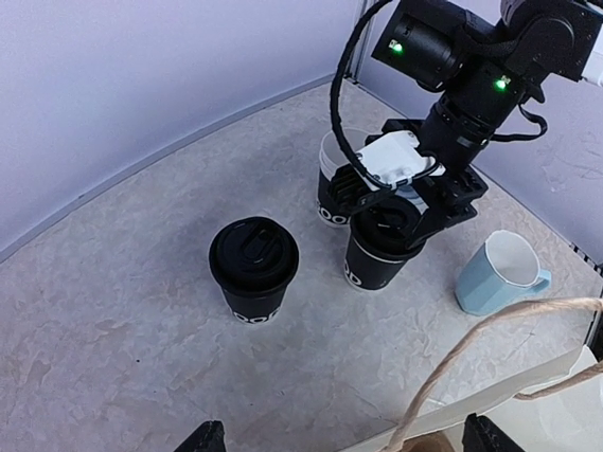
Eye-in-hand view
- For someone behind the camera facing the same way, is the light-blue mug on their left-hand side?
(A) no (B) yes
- A
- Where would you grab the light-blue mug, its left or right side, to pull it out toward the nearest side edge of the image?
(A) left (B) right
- B
